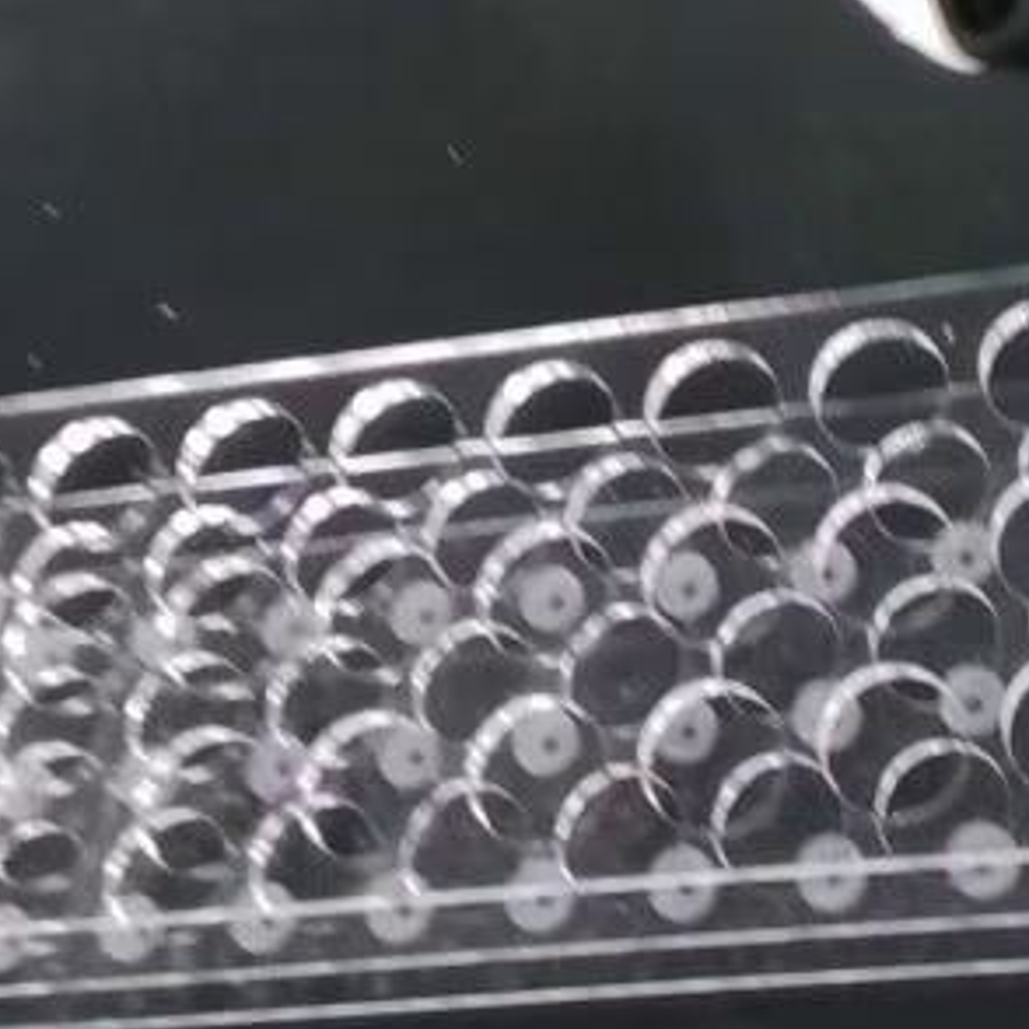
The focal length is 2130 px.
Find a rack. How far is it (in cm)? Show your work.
Position in the image: (572, 645)
Endpoints: (518, 333), (561, 1000)
Size in pixels = √((561 - 518)² + (1000 - 333)²) = 668 px
Physical size ≈ 11.9 cm
Depth = focal length · physical size / size in pixels = 2130 · 11.9 / 668 = 37.9 cm
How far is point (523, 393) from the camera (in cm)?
39.0
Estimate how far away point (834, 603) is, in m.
0.357
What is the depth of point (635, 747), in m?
0.354
